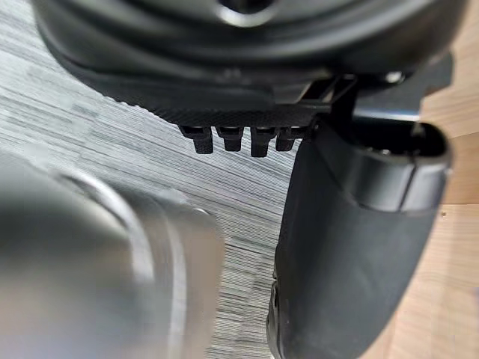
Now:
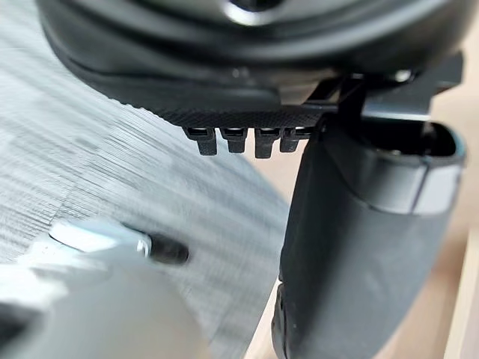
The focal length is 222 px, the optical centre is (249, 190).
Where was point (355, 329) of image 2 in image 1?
moved
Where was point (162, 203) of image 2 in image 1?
[173, 165]
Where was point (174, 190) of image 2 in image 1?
[183, 151]
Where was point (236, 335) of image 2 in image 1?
hidden
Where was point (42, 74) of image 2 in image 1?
[26, 45]
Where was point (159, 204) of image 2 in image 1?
[170, 167]
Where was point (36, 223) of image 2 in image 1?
hidden
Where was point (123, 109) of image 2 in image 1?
hidden
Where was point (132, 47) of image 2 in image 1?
on the gripper
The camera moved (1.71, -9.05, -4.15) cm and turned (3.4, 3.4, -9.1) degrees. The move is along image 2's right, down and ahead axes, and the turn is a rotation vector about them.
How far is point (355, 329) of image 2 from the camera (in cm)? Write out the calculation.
Same point in image 1: it moved, so can't triangulate
Depth by eye ≈ 5.3 cm
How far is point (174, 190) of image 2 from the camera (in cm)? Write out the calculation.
Same point in image 1: (183, 151)
Lens distortion: small
Without the rotation = (183, 151) rotated by (-3.4, -3.4, 9.1) degrees = (175, 153)
Shift in y = 153 − 190 = -37 px
Pixels from centre = 153 − 190 = -37 px
Depth = (focal length × move down − pixels from centre × move ahead) / shift = (222 × (-9.05) − (-37) × (-4.15)) / (-37) = (-2009.1 − 153.55) / (-37) = -2162.65 / (-37) = 58.5 cm
